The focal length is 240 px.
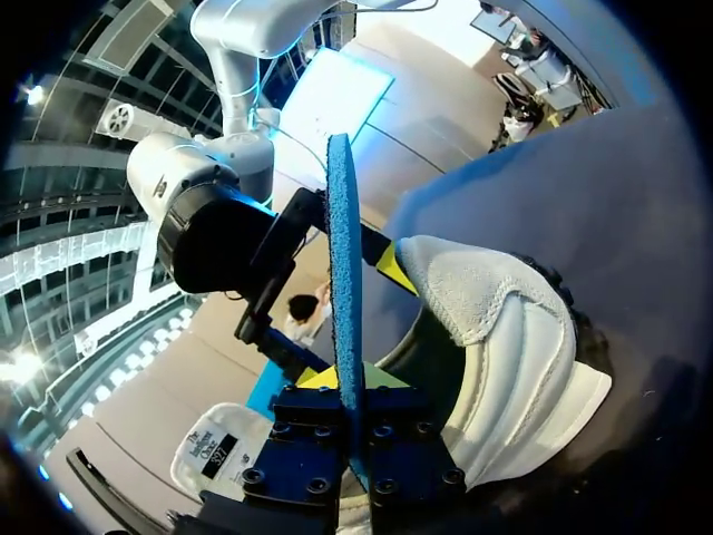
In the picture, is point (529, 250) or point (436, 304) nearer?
point (436, 304)

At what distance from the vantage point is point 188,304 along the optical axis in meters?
4.88

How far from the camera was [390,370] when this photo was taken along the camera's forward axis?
0.406 ft

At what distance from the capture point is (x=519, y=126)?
141.3 centimetres

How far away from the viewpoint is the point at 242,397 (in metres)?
1.88

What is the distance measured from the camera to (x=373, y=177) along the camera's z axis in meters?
1.94

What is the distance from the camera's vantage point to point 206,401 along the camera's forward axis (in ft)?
5.27

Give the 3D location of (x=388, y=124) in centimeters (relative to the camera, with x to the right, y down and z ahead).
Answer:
(29.3, -130.3, 175.9)

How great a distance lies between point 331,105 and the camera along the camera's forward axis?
4.771 ft

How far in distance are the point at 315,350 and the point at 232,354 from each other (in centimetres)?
187.8

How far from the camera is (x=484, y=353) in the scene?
0.06 metres

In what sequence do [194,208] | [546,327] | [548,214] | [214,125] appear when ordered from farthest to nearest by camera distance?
[214,125] > [548,214] > [194,208] > [546,327]

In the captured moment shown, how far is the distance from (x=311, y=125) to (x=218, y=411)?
192.0 cm

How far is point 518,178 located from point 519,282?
0.24 m

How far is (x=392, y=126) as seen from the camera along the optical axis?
1.77m

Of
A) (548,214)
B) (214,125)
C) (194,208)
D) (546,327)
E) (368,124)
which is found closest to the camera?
(546,327)

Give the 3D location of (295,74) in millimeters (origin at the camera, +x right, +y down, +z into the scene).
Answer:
(-1267, -4266, 3596)

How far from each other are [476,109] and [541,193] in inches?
99.04

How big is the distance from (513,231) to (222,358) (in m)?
2.62

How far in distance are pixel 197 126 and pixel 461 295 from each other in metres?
5.61

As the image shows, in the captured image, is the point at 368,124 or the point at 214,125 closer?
the point at 368,124

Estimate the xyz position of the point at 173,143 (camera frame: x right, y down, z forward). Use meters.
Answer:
(-0.205, -0.146, 0.175)

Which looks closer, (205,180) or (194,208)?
(194,208)
